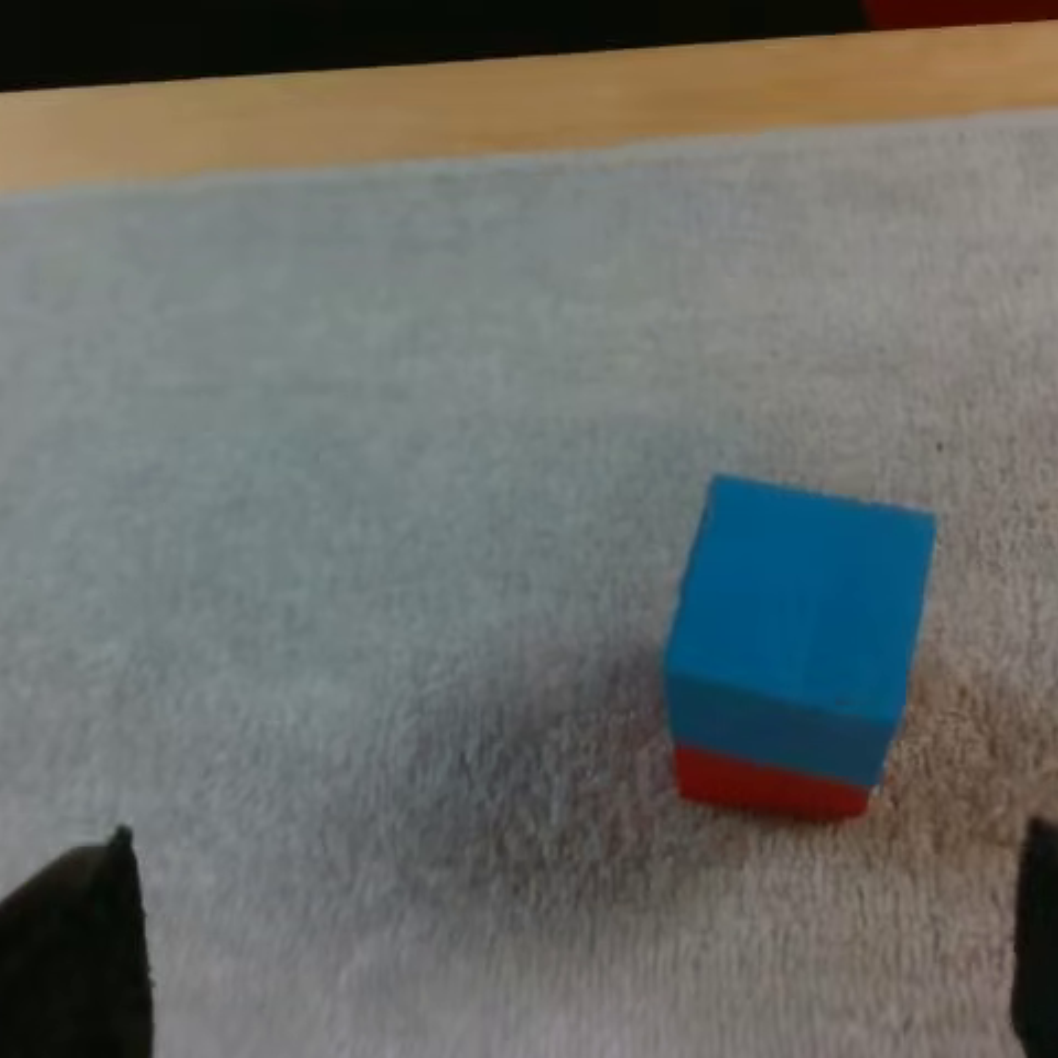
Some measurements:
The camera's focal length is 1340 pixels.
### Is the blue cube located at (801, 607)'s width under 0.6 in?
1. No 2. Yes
1

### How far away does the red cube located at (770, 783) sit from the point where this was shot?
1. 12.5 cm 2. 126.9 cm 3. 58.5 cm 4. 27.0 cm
4

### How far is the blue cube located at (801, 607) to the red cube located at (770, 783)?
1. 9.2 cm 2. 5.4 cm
2

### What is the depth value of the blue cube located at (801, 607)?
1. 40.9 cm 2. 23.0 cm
2

